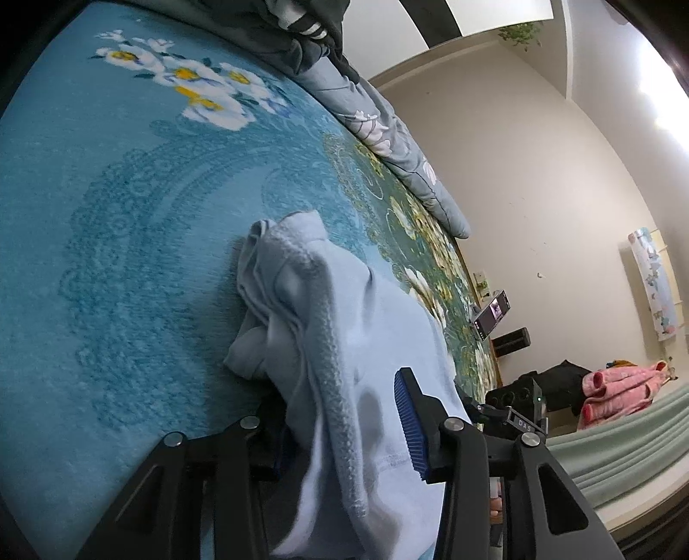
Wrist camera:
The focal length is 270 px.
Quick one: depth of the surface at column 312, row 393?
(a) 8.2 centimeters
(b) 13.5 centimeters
a
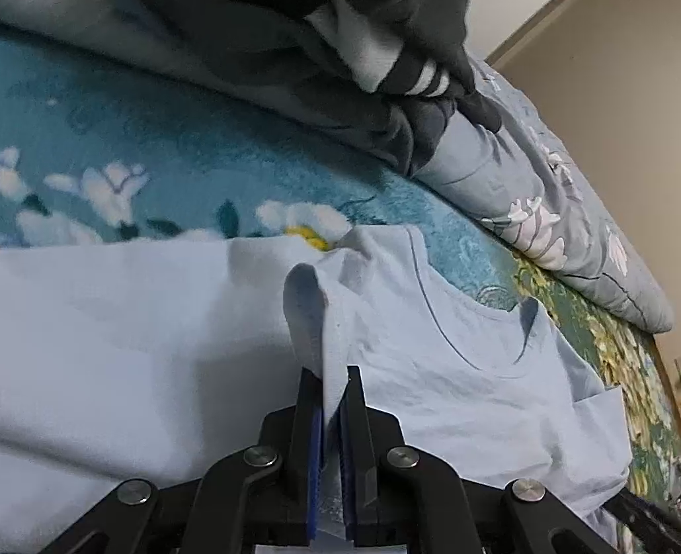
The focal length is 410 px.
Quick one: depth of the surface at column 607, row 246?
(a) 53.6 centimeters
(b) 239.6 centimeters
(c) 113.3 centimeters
a
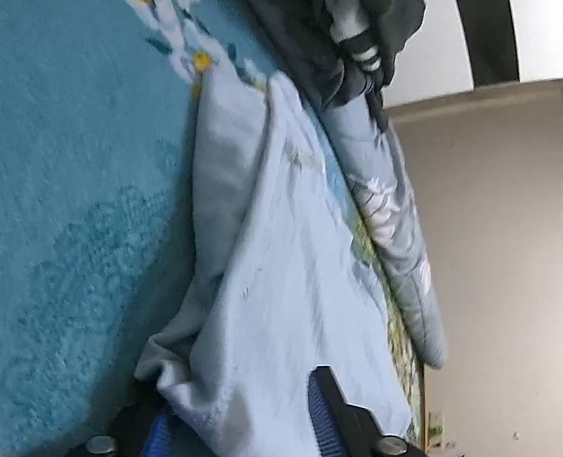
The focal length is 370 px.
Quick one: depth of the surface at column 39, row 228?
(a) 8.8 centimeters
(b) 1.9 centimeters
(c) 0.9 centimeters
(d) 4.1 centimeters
a
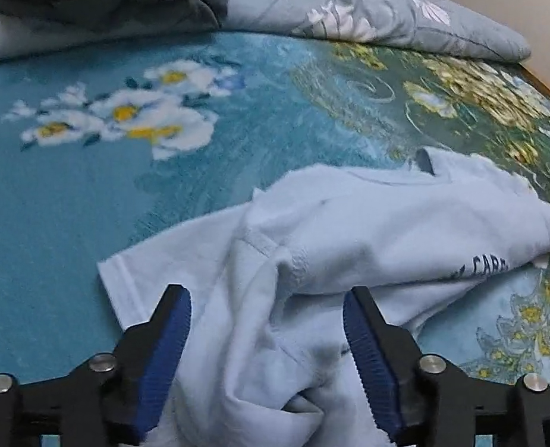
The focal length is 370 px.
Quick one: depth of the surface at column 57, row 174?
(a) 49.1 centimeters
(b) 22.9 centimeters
b
